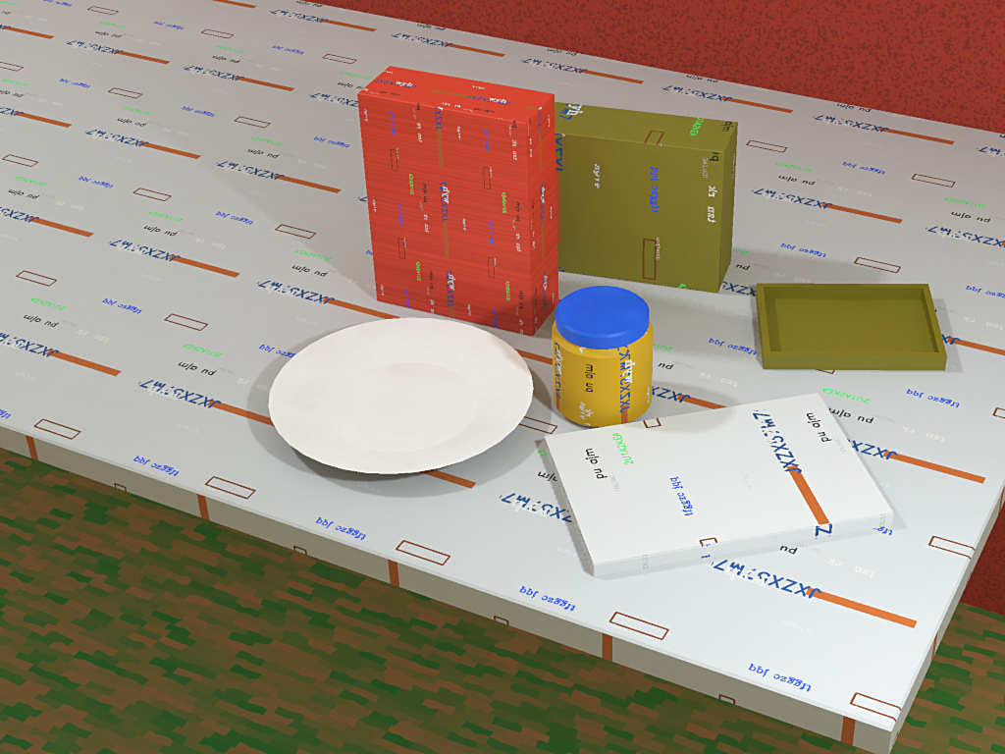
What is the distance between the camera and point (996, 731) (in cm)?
202.8

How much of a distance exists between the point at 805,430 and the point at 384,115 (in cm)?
45.7

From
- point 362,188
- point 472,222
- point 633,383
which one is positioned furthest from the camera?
point 362,188

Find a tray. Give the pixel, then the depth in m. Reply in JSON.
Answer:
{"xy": [849, 327], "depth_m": 1.535}

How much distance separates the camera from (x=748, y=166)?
1.795 metres

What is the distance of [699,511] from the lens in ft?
4.323

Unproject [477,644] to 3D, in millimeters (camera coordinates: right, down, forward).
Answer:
(-32, 347, 2182)

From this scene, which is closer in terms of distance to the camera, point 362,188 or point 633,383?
point 633,383

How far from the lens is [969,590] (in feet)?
7.201

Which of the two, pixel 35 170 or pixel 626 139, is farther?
pixel 35 170

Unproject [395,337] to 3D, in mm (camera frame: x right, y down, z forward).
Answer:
(-98, -36, 1531)

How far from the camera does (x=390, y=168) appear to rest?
59.45 inches

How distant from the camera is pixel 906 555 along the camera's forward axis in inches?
50.65

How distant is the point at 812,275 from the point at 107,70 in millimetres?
936

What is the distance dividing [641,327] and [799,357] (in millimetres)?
177

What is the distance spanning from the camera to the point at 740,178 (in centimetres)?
177.5

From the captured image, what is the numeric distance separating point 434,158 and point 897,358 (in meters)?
0.443

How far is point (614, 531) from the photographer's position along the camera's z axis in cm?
130.2

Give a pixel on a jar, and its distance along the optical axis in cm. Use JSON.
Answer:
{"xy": [602, 356], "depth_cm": 138.1}
